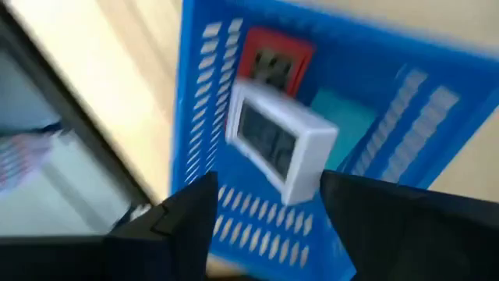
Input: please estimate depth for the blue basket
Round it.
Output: approx. 5 inches
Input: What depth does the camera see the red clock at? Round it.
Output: approx. 5 inches
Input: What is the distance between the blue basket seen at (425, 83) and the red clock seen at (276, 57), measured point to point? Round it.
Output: approx. 3 inches
